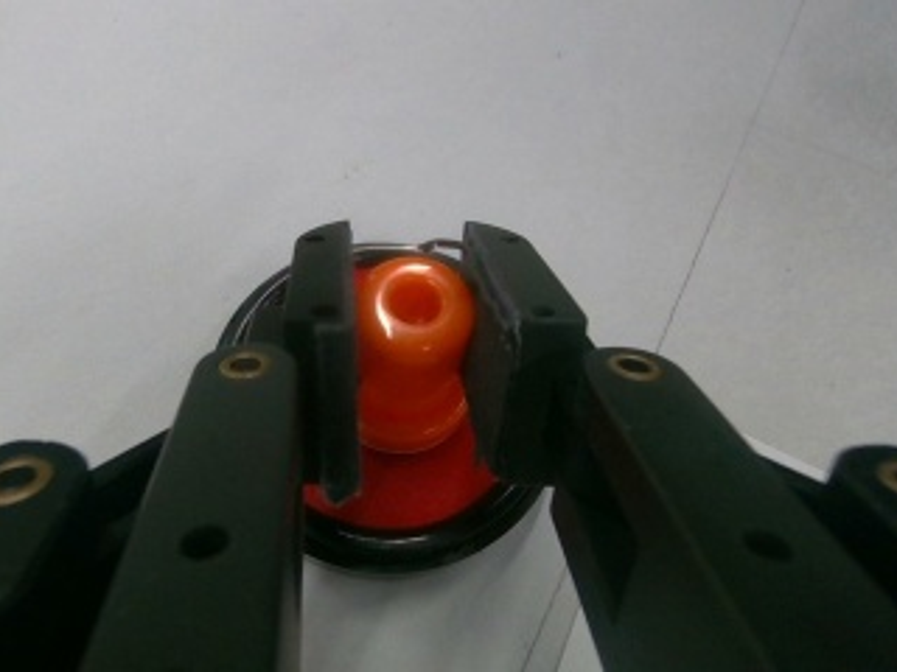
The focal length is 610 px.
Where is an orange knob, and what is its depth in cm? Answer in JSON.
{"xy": [416, 315], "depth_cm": 10.2}
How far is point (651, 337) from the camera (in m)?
0.139
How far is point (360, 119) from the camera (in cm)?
17.1
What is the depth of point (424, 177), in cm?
16.1
